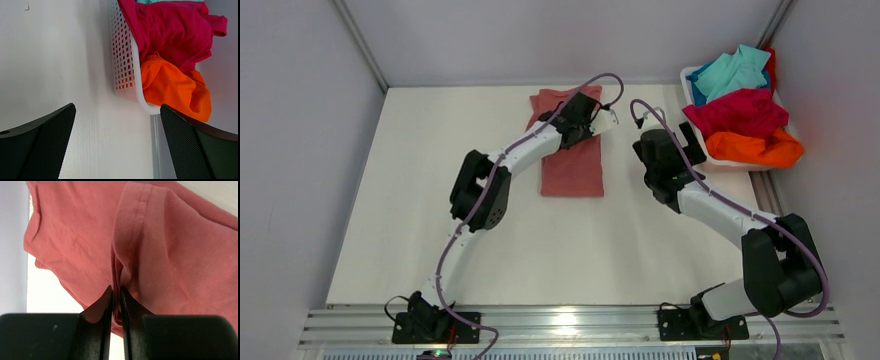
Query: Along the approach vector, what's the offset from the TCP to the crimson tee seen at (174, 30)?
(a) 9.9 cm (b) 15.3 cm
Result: b
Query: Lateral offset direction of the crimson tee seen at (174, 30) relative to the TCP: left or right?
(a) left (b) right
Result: b
